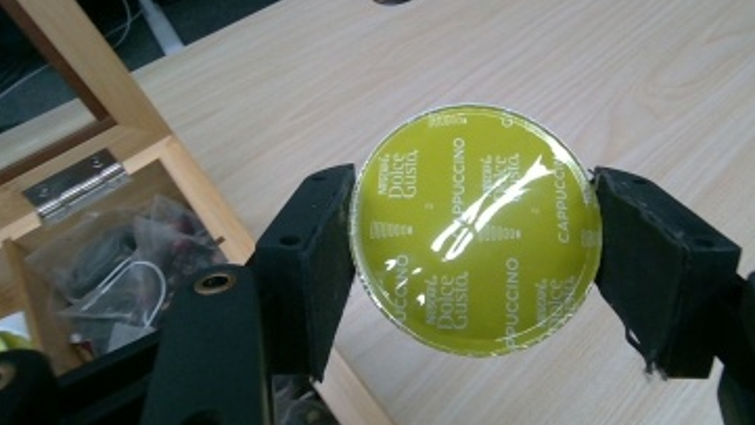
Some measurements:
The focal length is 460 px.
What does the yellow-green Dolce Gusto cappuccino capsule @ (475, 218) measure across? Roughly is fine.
Approximately 5 cm.

